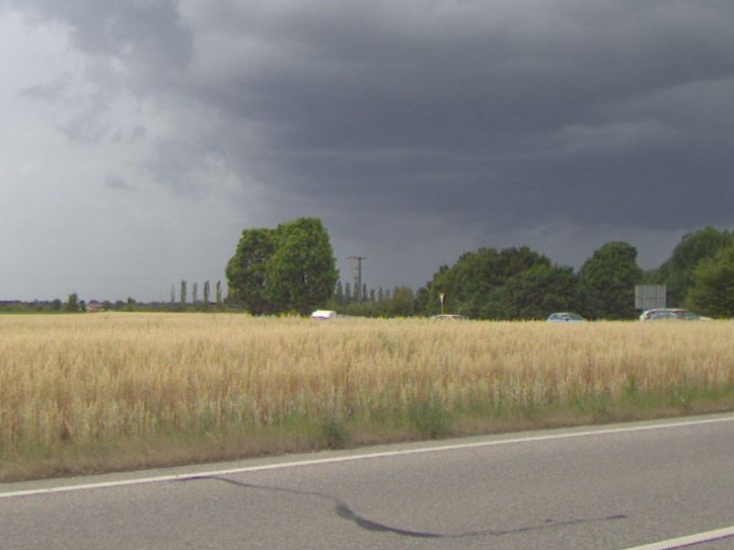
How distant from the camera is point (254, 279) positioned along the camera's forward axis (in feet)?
255

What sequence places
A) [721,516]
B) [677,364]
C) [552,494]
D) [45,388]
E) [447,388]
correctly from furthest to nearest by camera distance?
[677,364], [447,388], [45,388], [552,494], [721,516]

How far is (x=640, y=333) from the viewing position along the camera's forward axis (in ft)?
59.3

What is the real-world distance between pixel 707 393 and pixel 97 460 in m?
9.39

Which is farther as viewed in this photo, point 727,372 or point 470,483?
point 727,372

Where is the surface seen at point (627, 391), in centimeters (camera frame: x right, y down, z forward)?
(340, 151, 1417)

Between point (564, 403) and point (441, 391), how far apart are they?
1.54 meters

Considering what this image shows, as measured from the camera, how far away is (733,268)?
78380 mm

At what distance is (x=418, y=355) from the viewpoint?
13929mm

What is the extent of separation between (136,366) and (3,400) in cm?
164

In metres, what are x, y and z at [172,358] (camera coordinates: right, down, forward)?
(-2.25, 0.92, 11.34)

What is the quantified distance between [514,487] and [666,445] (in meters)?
3.23

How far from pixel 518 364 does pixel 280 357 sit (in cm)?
386

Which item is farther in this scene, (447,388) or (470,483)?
(447,388)

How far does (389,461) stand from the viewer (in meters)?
8.71

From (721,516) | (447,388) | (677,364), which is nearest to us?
(721,516)

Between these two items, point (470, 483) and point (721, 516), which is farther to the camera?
point (470, 483)

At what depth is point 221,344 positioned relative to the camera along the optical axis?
1227 cm

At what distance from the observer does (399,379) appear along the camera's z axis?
40.2 ft

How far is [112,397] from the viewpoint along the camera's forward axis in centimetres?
1009

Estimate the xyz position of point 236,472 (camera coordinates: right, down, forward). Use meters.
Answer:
(-1.09, 1.57, 8.20)

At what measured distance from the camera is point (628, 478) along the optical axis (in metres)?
8.40

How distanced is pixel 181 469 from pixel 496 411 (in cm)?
483
